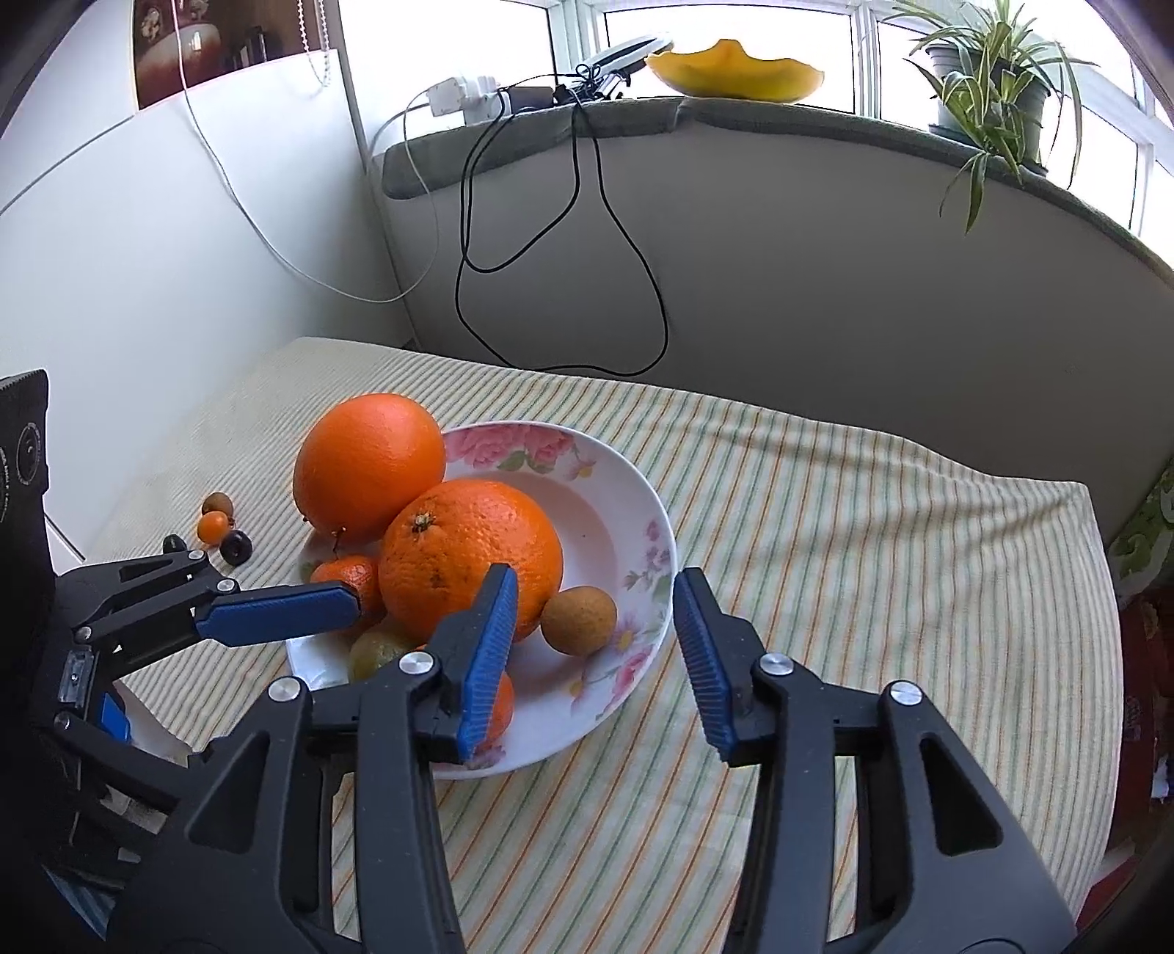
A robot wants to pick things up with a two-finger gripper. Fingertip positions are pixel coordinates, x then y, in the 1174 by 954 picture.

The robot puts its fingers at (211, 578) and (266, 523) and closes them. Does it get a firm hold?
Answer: Yes

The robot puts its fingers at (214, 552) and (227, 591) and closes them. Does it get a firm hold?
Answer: No

